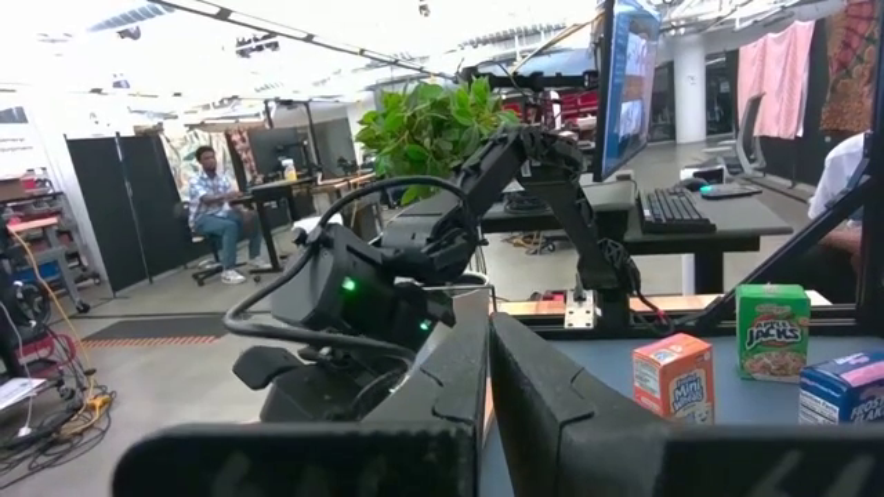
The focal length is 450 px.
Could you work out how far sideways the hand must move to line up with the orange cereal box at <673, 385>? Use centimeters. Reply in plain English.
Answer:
Looks like 22.2 cm right.
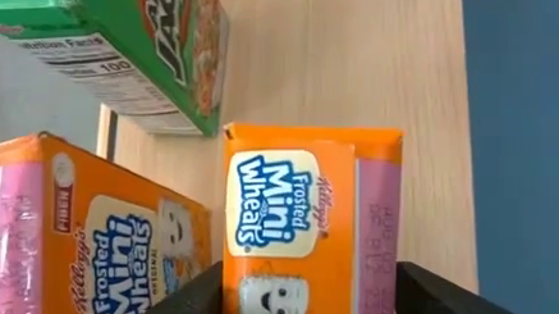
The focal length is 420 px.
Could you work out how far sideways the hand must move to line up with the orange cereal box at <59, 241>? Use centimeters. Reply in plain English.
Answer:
Looks like 7.0 cm left.
